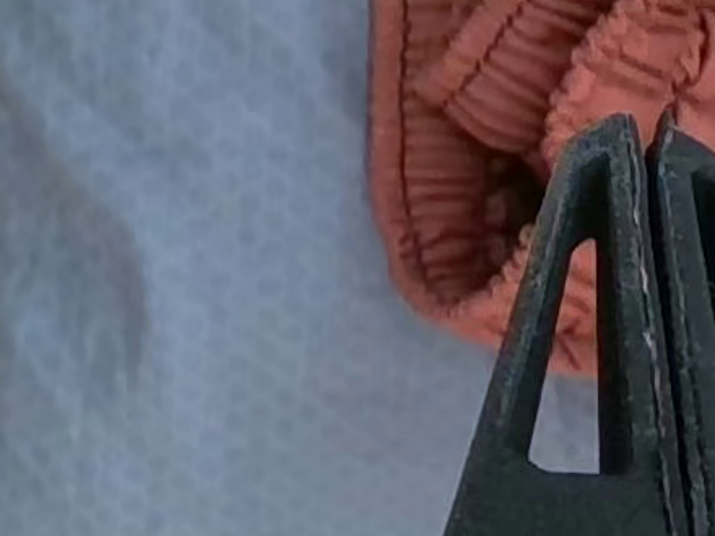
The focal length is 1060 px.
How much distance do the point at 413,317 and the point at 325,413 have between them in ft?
0.118

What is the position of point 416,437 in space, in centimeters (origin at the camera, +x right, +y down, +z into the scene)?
(1.8, 5.0, 31.6)

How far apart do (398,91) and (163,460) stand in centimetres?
11.8

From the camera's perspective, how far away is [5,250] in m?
0.297

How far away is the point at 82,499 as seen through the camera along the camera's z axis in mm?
306

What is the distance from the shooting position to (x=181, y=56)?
28.4cm

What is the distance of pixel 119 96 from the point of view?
0.286m

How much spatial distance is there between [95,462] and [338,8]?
0.138 m

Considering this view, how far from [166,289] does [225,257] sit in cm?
1.7

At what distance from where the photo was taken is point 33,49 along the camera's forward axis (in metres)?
0.288

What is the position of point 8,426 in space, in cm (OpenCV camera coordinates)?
(-9.0, 4.1, 30.4)

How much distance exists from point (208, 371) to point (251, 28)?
0.092 meters

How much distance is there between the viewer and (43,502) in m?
0.307

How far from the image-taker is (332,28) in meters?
0.285

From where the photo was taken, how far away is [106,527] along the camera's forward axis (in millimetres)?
308

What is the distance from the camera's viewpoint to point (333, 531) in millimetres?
318

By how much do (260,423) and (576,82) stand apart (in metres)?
0.132

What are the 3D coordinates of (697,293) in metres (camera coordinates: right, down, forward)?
(0.031, 0.002, 0.093)
